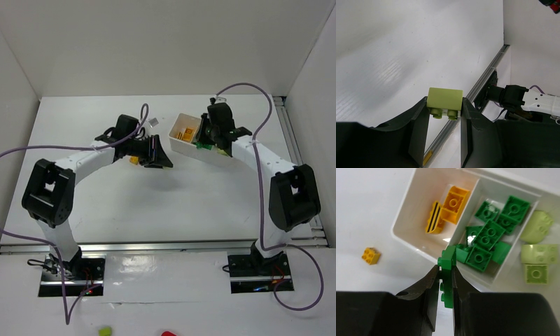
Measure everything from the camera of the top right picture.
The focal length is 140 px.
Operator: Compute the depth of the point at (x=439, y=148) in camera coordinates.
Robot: about 38.4 centimeters
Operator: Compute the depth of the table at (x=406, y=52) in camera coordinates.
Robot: about 23.8 centimeters
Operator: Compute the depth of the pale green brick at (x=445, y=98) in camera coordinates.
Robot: about 13.5 centimeters
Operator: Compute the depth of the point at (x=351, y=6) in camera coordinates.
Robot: about 16.5 centimeters
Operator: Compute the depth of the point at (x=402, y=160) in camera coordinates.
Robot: about 6.8 centimeters
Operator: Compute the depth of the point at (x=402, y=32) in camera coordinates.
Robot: about 22.4 centimeters
